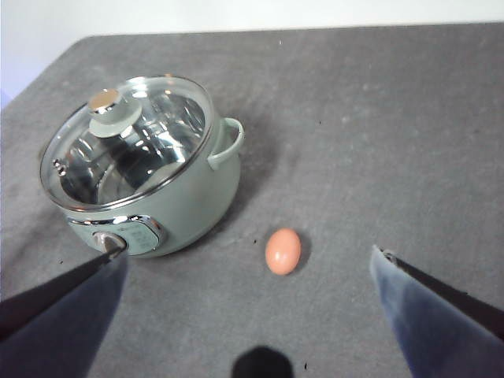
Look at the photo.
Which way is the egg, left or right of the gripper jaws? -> right
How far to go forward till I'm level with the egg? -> around 25.5 centimetres
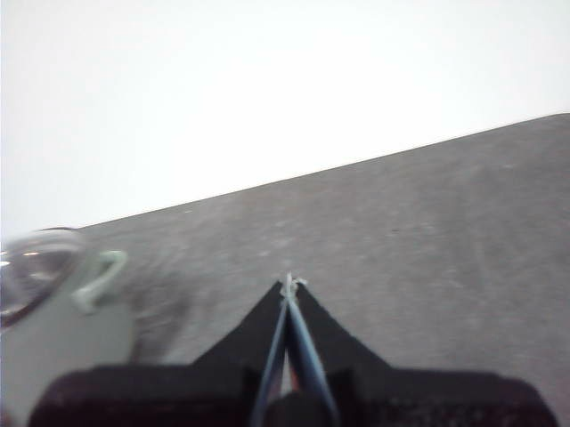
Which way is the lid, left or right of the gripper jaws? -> left
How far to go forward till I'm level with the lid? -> around 28.0 centimetres
